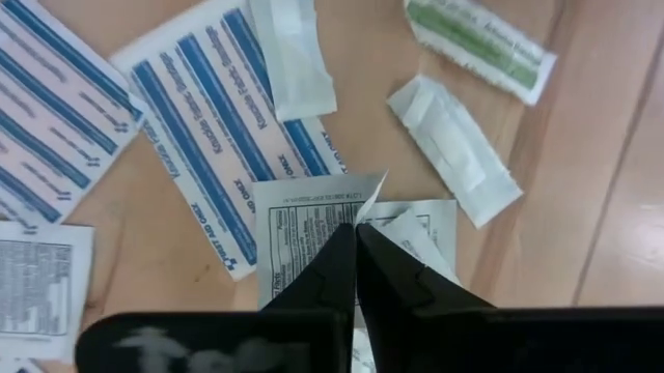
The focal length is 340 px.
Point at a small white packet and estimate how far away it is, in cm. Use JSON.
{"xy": [284, 17], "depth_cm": 11.5}
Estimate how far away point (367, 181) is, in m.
0.124
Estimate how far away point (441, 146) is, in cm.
12.4
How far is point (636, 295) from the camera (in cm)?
13.6
